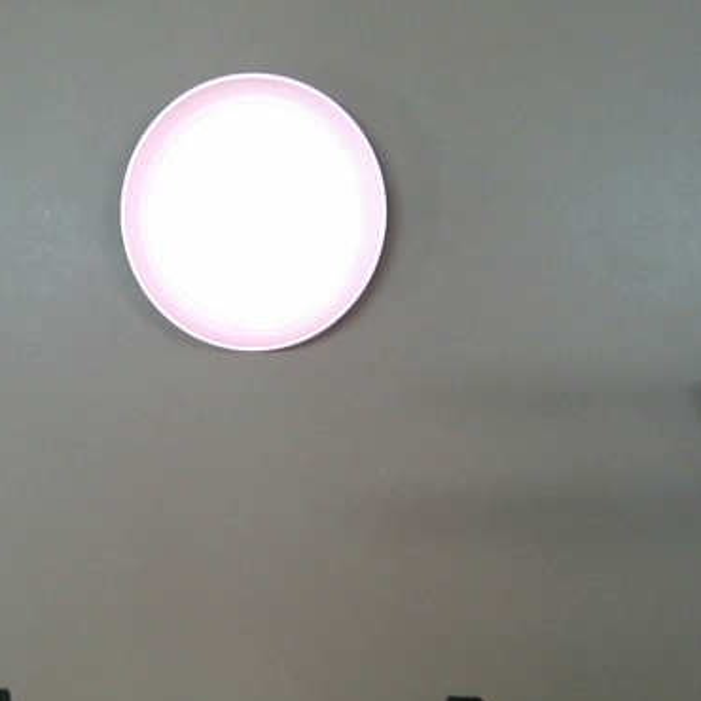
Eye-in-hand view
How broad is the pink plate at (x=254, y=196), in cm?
19.7 cm

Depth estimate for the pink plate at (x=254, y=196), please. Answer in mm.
558 mm

